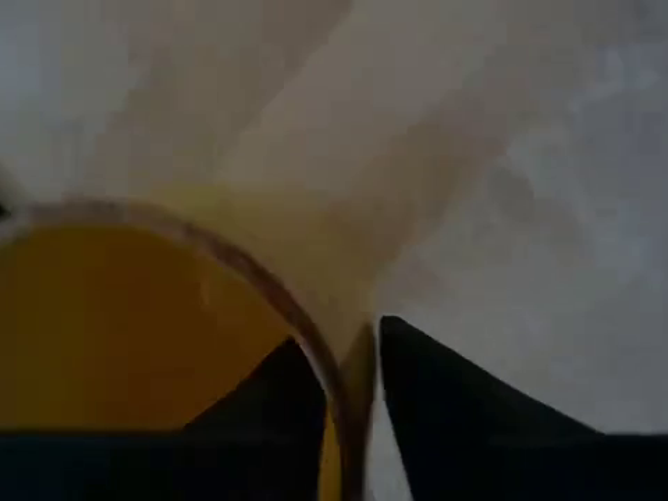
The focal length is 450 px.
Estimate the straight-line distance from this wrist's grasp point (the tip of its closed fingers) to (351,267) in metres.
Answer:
0.048

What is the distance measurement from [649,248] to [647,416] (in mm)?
58

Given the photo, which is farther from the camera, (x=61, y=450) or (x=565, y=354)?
(x=565, y=354)

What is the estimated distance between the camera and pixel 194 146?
154 millimetres

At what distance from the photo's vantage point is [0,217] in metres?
0.166

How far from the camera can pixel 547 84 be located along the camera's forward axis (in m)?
0.139

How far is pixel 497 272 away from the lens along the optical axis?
151 millimetres

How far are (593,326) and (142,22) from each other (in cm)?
18.1

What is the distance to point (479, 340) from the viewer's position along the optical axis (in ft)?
0.511

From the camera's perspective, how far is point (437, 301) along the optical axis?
0.507 ft

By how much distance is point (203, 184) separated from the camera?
156mm

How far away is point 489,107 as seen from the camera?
142 mm

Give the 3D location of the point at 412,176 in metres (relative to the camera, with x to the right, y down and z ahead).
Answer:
(0.025, -0.024, 0.148)

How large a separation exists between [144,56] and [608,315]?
0.581 feet

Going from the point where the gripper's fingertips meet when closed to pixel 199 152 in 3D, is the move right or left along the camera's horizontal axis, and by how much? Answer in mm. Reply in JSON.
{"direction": "left", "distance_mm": 51}

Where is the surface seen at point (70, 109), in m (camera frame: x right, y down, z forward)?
(-0.095, -0.051, 0.157)

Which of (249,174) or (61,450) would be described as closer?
(61,450)

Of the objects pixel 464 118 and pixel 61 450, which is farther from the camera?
pixel 464 118

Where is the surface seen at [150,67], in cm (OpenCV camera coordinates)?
(-6.3, -6.3, 15.1)

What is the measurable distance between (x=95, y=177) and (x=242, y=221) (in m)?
0.058

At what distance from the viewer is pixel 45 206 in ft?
0.544

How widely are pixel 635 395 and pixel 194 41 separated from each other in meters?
0.189

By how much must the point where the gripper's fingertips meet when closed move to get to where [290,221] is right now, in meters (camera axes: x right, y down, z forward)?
(-0.019, -0.030, 0.046)

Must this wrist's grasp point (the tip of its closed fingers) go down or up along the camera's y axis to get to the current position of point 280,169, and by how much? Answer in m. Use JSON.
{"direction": "up", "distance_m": 0.048}

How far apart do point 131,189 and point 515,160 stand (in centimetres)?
13.1
